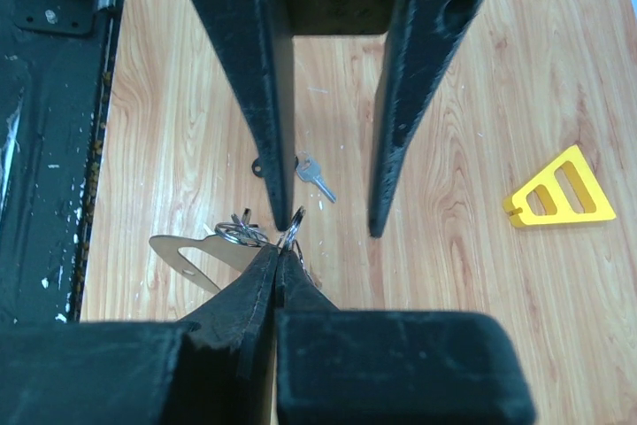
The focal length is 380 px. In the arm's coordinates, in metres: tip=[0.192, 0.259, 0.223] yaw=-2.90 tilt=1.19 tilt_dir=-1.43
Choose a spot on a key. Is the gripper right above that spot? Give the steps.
Key: pixel (309, 168)
Going straight down, the gripper lands at: (235, 297)
Error right in the image ~ 0.070 m
Error up in the image ~ 0.130 m
Image right, in the arm's axes = (cos(yaw), sin(yaw)) = (cos(-2.90), sin(-2.90)) = (-0.971, -0.239)
Image up, in the arm's axes = (-sin(yaw), cos(yaw)) = (0.239, -0.971)
Move = error right * image right + error up * image up = 0.070 * (-0.971, -0.239) + 0.130 * (0.239, -0.971) = (-0.037, -0.143) m
Goal = tip + move = (0.192, 0.259) + (-0.037, -0.143) = (0.155, 0.116) m
Length of the move = sqrt((-0.037)**2 + (-0.143)**2) = 0.148 m
Lined up (within 0.02 m)? 0.148 >= 0.02, so no
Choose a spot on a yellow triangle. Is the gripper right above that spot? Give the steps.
Yellow triangle: pixel (561, 214)
Going straight down, the gripper lands at: (235, 297)
Error right in the image ~ 0.355 m
Error up in the image ~ 0.092 m
Image right, in the arm's axes = (cos(yaw), sin(yaw)) = (cos(-2.90), sin(-2.90)) = (-0.971, -0.239)
Image up, in the arm's axes = (-sin(yaw), cos(yaw)) = (0.239, -0.971)
Move = error right * image right + error up * image up = 0.355 * (-0.971, -0.239) + 0.092 * (0.239, -0.971) = (-0.323, -0.174) m
Goal = tip + move = (0.192, 0.259) + (-0.323, -0.174) = (-0.131, 0.085) m
Length of the move = sqrt((-0.323)**2 + (-0.174)**2) = 0.367 m
Lined up (within 0.02 m)? 0.367 >= 0.02, so no
